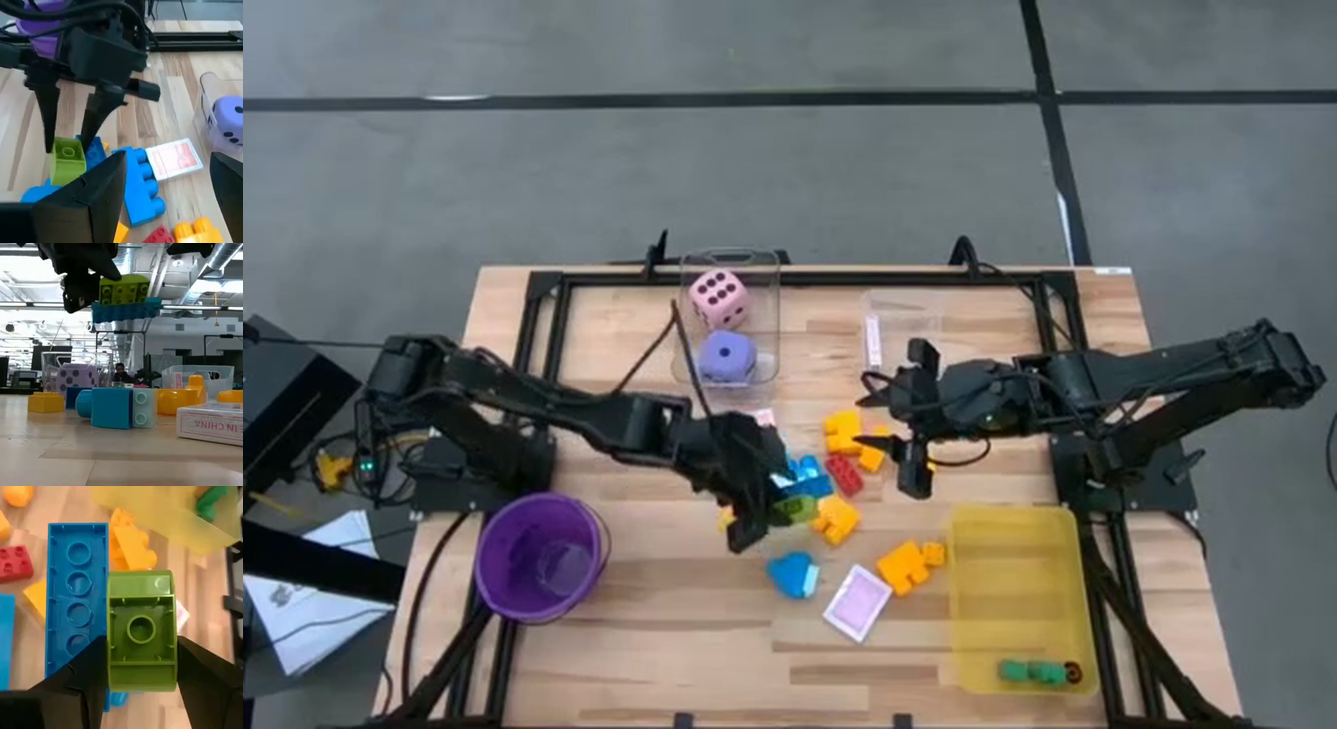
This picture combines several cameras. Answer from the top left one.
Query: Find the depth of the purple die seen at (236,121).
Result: 380 mm.
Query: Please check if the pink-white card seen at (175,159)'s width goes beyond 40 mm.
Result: Yep.
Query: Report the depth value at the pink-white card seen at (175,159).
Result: 401 mm.
